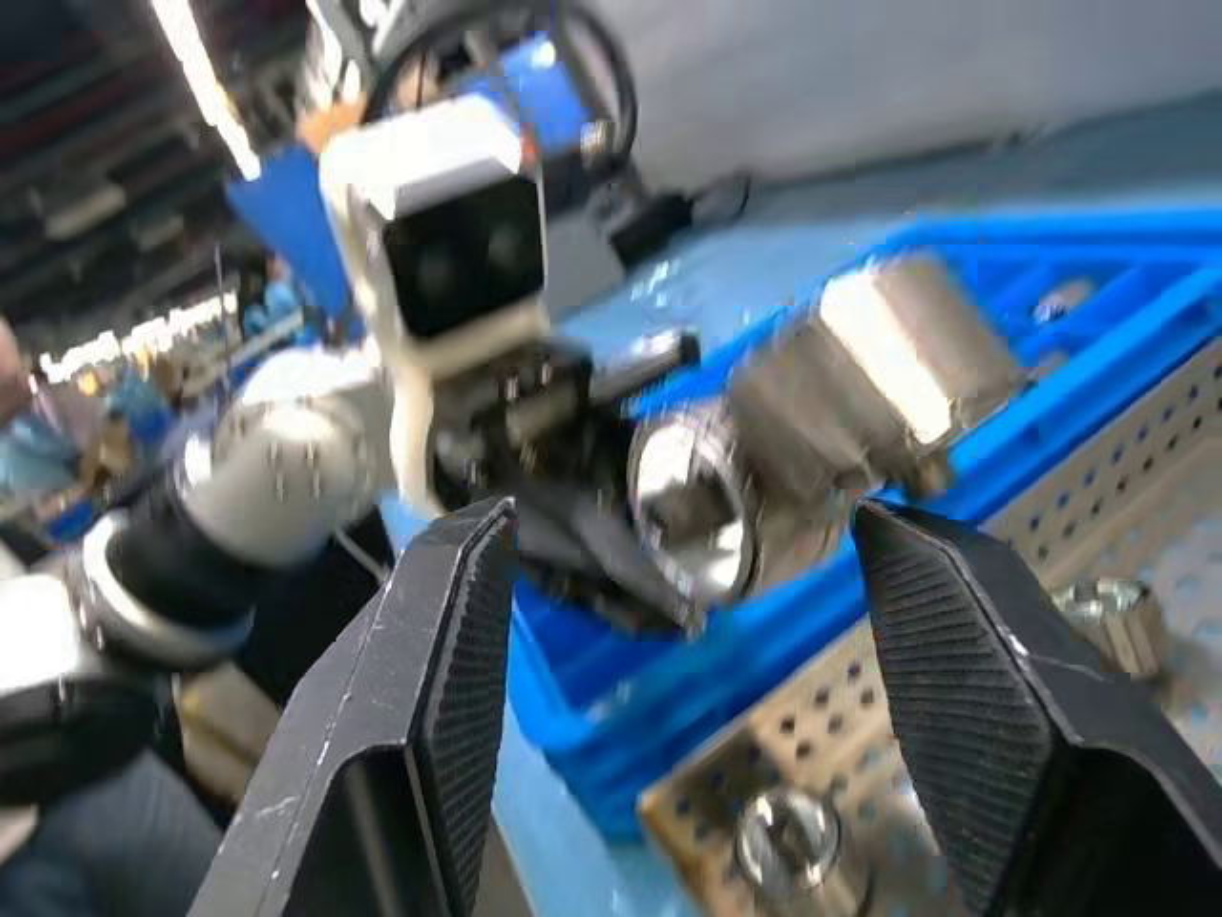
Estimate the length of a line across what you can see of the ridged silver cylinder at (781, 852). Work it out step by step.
Real size ~ 3.6 cm
Opposite edges: (734, 852), (858, 852)
Size in the image = 858 - 734 = 124 px
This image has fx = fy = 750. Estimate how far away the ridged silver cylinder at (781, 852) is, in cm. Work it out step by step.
Distance from the camera = focal length * real size / size in the image = 750 * 3.6 / 124 = 21.8 cm
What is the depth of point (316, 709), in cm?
6.3
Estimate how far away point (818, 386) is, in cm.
10.3
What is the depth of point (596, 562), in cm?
14.8
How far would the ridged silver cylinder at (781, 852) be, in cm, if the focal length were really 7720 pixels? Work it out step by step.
Distance from the camera = focal length * real size / size in the image = 7720 * 3.6 / 124 = 224.1 cm
